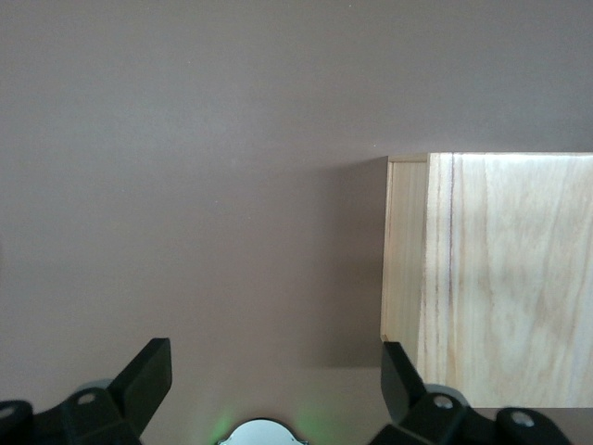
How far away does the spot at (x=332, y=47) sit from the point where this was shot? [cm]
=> 60.7 cm
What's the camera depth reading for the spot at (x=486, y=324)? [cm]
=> 46.7 cm
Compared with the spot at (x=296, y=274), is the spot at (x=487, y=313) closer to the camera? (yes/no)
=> yes
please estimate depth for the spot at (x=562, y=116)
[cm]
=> 62.6 cm
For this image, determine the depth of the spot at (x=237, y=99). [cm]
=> 62.1 cm
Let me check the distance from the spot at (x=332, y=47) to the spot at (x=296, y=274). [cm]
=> 40.4 cm
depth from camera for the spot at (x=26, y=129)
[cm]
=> 62.9 cm
